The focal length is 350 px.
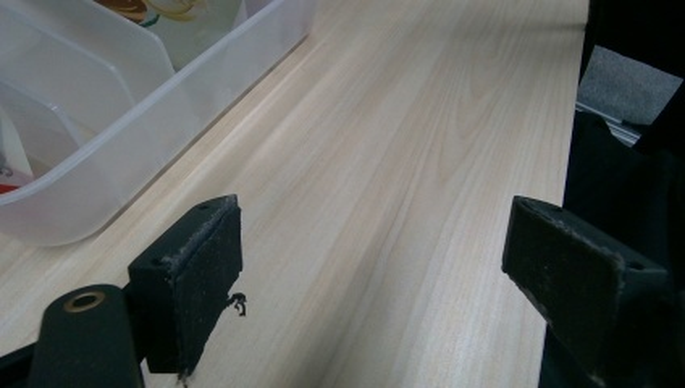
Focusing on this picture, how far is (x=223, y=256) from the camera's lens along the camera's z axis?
0.085m

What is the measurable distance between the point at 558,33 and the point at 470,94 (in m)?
0.137

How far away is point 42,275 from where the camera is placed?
0.145 metres

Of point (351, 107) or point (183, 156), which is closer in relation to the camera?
point (183, 156)

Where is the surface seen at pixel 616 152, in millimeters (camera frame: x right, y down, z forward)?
(260, -39, 331)

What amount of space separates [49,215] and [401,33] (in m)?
0.251

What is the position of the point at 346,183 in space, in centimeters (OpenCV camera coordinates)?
(0.2, -0.6, 19.1)

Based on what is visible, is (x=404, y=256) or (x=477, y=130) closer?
(x=404, y=256)

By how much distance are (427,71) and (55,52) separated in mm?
231

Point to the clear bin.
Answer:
(121, 138)

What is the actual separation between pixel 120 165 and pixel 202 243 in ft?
0.305

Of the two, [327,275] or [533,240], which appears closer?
[533,240]

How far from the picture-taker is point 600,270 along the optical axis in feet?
0.215

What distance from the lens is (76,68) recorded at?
0.198 meters

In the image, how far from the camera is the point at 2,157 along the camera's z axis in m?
0.123

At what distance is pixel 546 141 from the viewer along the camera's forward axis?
0.229m

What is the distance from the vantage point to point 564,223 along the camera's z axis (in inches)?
3.02

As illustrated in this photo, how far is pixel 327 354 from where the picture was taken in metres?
0.144
